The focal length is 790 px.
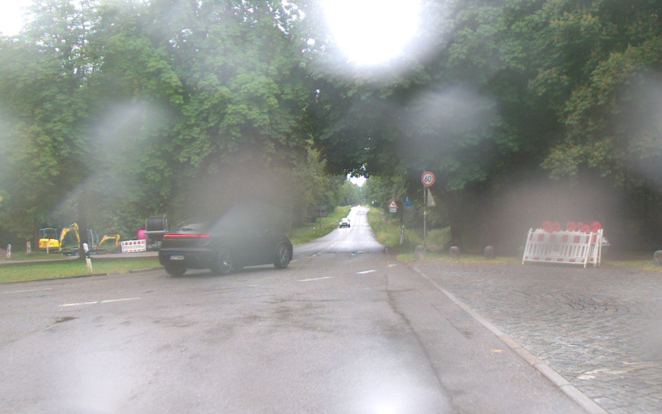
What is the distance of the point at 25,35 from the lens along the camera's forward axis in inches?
1419

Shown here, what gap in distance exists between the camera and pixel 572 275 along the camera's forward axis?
19.5m

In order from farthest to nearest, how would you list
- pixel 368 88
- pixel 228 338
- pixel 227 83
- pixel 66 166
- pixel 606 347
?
pixel 227 83 → pixel 66 166 → pixel 368 88 → pixel 228 338 → pixel 606 347

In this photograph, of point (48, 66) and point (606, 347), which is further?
point (48, 66)

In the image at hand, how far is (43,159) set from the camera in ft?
110

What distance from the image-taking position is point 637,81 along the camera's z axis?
1154 inches

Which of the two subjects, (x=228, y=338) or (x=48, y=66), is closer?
(x=228, y=338)

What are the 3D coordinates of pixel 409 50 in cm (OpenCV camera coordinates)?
(348, -653, 3444)

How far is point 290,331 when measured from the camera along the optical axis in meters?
10.5

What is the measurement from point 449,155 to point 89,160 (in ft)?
52.2

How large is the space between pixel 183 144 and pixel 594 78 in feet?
58.4

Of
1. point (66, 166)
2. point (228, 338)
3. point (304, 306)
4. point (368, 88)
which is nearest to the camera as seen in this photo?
point (228, 338)

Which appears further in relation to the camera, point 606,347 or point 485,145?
point 485,145

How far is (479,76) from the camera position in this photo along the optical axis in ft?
111

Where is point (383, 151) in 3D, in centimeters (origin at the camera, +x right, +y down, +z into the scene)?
(239, -239, 3594)

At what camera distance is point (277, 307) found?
1323 centimetres

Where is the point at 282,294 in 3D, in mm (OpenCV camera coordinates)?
(-958, 1648, 15602)

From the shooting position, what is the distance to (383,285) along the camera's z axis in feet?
58.8

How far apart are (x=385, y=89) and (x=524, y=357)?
25632 mm

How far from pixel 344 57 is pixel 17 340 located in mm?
26215

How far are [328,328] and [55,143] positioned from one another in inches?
1064

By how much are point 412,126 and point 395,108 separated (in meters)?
1.12

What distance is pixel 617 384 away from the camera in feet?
22.0
